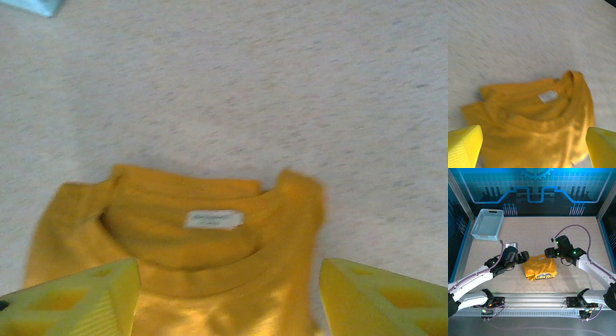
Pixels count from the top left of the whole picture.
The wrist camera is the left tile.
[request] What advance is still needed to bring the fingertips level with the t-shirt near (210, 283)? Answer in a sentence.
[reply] The t-shirt near (210, 283) lies ahead of the gripper tips, along the gripper axis, by 0.06 meters.
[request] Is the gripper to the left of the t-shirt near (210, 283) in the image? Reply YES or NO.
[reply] NO
